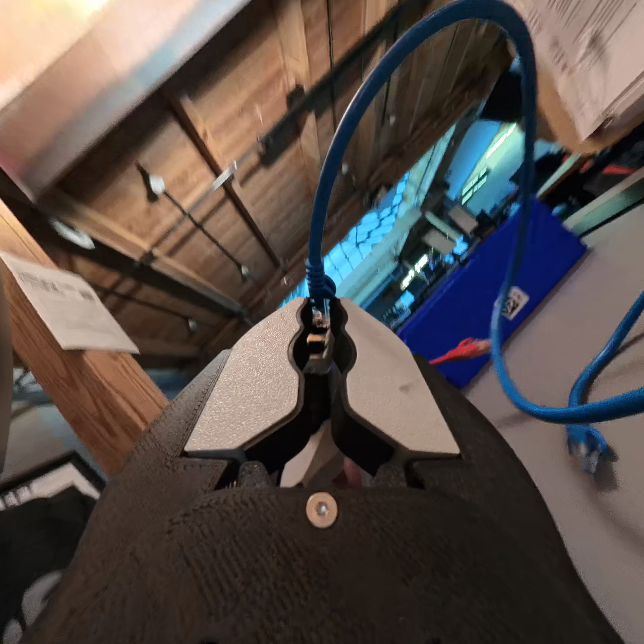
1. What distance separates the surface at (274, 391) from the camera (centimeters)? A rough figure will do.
It's 8 cm away.
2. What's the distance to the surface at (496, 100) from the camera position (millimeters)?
Depth: 1511 mm.
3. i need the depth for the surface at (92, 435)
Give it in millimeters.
774 mm or so.
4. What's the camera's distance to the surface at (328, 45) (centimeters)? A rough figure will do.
About 305 cm.
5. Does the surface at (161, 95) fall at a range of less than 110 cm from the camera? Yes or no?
no
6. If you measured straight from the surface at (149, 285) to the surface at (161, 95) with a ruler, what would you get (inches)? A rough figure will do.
Approximately 84 in.
